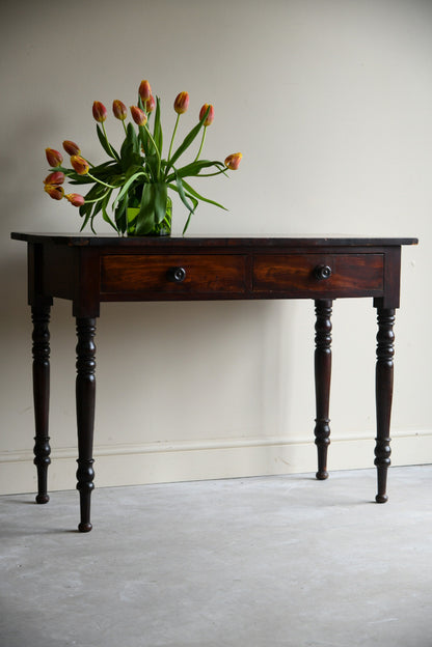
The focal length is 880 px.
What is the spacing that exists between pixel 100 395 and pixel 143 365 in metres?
0.17

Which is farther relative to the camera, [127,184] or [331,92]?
[331,92]

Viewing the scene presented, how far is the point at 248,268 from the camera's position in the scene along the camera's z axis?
7.82 feet

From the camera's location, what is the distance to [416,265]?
10.2ft

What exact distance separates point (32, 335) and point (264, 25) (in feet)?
4.16

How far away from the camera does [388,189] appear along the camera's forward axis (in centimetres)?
306

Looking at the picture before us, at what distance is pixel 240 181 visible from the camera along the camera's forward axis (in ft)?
9.49

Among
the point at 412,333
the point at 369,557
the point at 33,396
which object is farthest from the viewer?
the point at 412,333

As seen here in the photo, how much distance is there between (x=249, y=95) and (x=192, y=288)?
87 centimetres

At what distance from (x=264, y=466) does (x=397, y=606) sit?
1116 mm

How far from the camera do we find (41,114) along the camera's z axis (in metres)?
2.69

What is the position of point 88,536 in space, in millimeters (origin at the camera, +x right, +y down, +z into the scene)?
(-334, 560, 2312)

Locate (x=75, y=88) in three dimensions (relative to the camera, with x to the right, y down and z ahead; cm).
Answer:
(-43, -72, 271)

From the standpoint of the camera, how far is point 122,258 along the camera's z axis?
2264 millimetres

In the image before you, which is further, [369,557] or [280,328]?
[280,328]

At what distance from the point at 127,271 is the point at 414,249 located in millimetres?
1252

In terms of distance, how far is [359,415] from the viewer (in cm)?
308

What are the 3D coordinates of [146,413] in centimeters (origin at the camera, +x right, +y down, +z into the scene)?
(-22, 29, 286)

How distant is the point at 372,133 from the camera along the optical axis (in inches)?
119

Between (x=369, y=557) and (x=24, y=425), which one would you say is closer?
(x=369, y=557)

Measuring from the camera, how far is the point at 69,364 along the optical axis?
2789 mm

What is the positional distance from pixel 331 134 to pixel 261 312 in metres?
0.65

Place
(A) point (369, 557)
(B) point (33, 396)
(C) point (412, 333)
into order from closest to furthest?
(A) point (369, 557)
(B) point (33, 396)
(C) point (412, 333)
